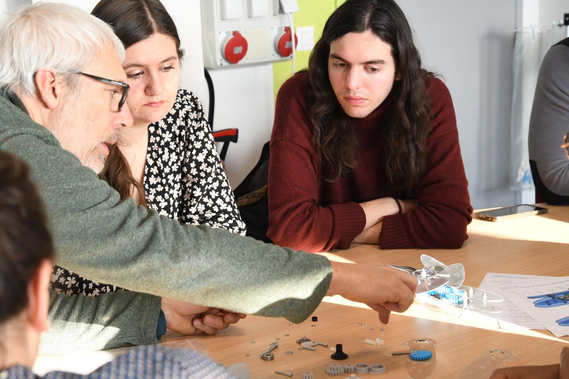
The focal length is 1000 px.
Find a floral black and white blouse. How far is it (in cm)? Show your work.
Position in the image: (176, 182)
Edge pixels: (92, 294), (210, 129)
Size in the image = √((210 - 92)² + (294 - 129)²) = 203 px
Real size ≈ 48.3 cm
Depth = focal length · real size / size in the image = 1000 · 48.3 / 203 = 237.9 cm
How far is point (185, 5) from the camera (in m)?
2.722
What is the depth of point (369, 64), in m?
2.365
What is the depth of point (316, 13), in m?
3.594
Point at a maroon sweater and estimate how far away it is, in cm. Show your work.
Position in the image: (340, 199)
Edge pixels: (268, 173), (466, 190)
Size in the image = √((466 - 268)² + (190 - 173)²) = 199 px
Real size ≈ 47.8 cm
Depth = focal length · real size / size in the image = 1000 · 47.8 / 199 = 240.2 cm
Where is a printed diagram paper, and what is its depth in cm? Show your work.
Position in the image: (507, 304)
Edge pixels: (499, 273), (523, 327)
Size in the image = √((523 - 499)² + (327 - 273)²) = 59 px
Real size ≈ 11.5 cm
Depth = focal length · real size / size in the image = 1000 · 11.5 / 59 = 194.9 cm
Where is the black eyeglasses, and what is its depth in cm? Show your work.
Position in the image: (115, 83)
Edge pixels: (77, 72), (127, 96)
Size in the image = √((127 - 77)² + (96 - 72)²) = 55 px
Real size ≈ 10.5 cm
Depth = focal length · real size / size in the image = 1000 · 10.5 / 55 = 190.9 cm
